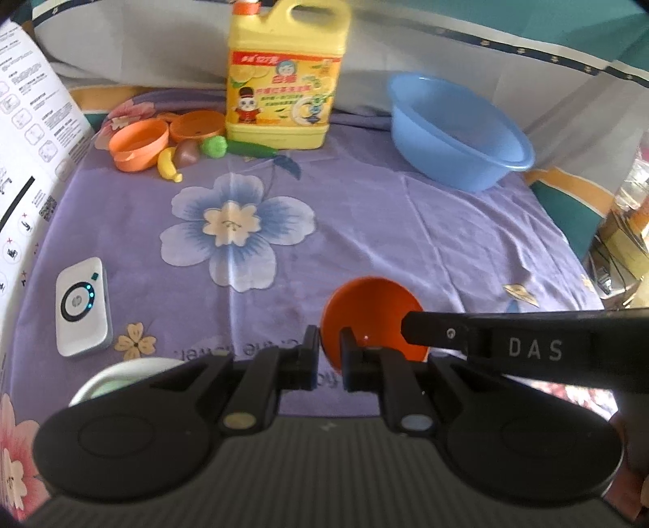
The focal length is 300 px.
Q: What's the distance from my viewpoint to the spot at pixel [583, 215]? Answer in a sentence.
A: I'd say 46.8 centimeters.
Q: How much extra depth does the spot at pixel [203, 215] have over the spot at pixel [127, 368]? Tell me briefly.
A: Estimated 13.1 centimeters.
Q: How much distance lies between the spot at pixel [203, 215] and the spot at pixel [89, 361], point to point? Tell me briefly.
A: About 19.7 centimeters, straight-line.
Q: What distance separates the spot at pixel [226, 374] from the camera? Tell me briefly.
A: Around 8.6 centimeters.
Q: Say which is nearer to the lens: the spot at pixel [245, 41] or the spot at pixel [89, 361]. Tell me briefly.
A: The spot at pixel [89, 361], I think.
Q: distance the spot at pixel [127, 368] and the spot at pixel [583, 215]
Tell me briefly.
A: Around 78.2 centimeters.
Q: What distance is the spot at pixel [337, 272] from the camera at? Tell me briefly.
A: Looks like 29.8 centimeters.
